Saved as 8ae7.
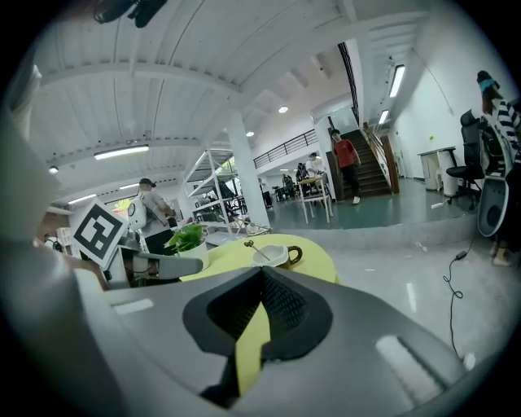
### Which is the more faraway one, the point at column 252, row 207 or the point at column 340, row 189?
The point at column 340, row 189

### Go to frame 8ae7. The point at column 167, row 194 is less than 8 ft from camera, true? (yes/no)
No

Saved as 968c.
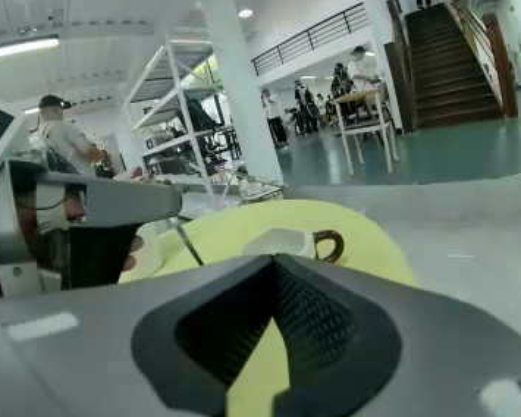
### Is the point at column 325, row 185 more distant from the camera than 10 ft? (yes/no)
No

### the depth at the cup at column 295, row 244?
About 0.9 ft

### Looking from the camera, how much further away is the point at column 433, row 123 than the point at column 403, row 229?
About 2.8 ft

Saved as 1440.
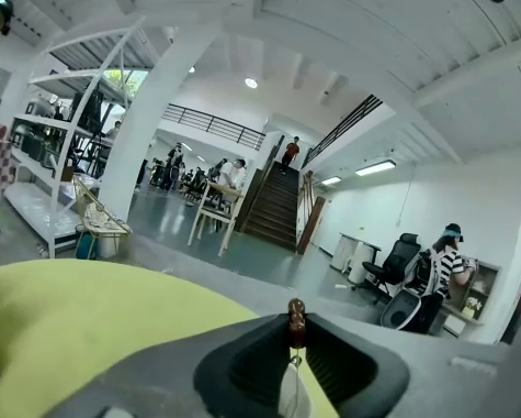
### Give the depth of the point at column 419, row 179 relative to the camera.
About 6.6 ft

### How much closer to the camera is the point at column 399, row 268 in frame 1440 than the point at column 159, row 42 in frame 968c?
2.6 ft

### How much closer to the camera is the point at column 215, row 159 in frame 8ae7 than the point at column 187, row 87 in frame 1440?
11.7 ft

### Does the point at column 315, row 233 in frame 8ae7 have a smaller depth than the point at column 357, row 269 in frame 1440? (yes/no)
Yes

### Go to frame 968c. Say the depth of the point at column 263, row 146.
About 6.6 ft

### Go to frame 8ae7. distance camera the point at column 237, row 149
About 6.6 ft

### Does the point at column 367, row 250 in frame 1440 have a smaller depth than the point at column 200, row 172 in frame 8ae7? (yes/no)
Yes

